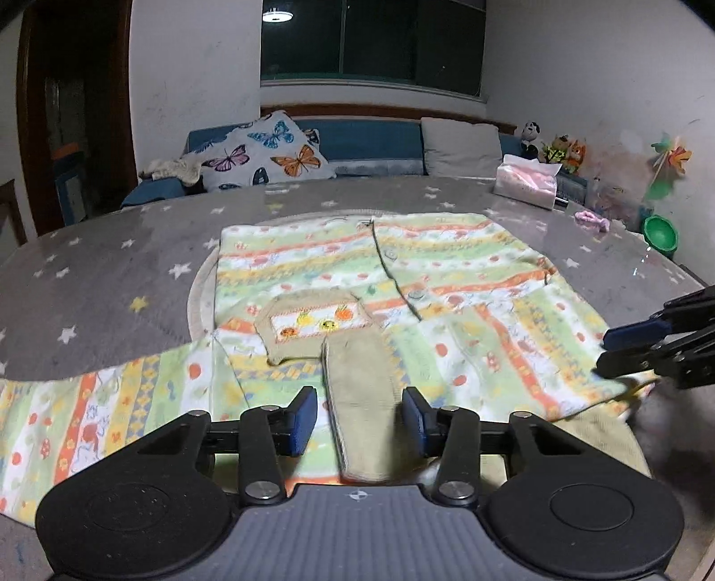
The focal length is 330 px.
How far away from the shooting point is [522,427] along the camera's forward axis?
0.275 feet

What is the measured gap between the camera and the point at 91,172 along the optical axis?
2.288 m

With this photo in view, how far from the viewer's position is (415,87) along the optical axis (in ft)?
7.349

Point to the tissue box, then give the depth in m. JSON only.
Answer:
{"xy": [527, 183], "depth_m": 0.517}

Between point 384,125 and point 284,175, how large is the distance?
777 millimetres

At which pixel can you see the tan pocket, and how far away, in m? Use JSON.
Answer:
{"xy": [317, 329], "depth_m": 0.222}

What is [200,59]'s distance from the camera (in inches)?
49.74

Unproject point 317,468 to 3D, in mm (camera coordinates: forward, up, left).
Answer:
(133, -67, 19)

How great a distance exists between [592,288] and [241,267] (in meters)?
0.359

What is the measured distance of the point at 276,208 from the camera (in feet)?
1.388

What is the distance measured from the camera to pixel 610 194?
1441mm

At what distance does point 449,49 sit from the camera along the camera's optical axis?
219.4cm

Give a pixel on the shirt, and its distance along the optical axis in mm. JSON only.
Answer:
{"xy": [447, 277], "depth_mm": 292}

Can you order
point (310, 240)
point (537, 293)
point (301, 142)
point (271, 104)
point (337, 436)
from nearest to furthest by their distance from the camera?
point (337, 436)
point (537, 293)
point (310, 240)
point (301, 142)
point (271, 104)

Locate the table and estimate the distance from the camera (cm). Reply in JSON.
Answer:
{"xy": [90, 286], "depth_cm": 25.5}

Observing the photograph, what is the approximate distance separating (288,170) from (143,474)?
152.2 cm

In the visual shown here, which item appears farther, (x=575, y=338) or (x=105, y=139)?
(x=105, y=139)

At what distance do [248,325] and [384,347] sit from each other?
9.2 centimetres

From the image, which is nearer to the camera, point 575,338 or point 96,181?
point 575,338

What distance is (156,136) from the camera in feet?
4.670

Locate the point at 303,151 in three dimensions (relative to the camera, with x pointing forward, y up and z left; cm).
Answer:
(144.1, 78.1, 27.4)
